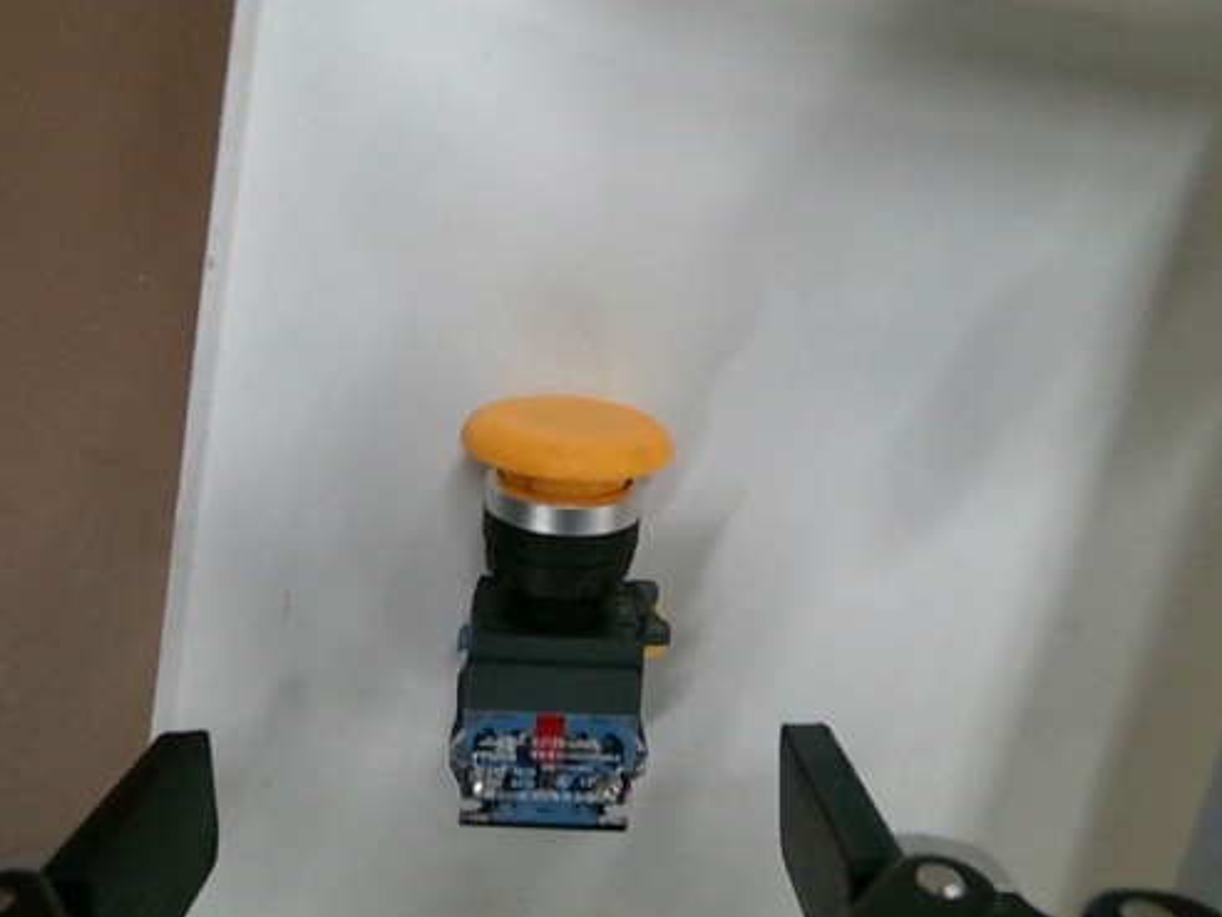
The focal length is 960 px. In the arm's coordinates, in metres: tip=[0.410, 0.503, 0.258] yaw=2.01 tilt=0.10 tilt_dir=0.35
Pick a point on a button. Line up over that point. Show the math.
Button: pixel (562, 540)
Going straight down, the gripper lands at: (505, 680)
Offset right in the picture ~ 0.011 m
Offset up in the picture ~ 0.027 m
Picture right, in the arm's axes = (cos(yaw), sin(yaw)) = (cos(2.01), sin(2.01)) = (-0.425, 0.905)
Picture up, in the arm's axes = (-sin(yaw), cos(yaw)) = (-0.905, -0.425)
Move = offset right * picture right + offset up * picture up = 0.011 * (-0.425, 0.905) + 0.027 * (-0.905, -0.425) = (-0.029, -0.002) m
Goal = tip + move = (0.410, 0.503) + (-0.029, -0.002) = (0.381, 0.501) m
Length of the move = sqrt((-0.029)**2 + (-0.002)**2) = 0.029 m
Already lined up (within 0.02 m)? 0.029 >= 0.02, so no
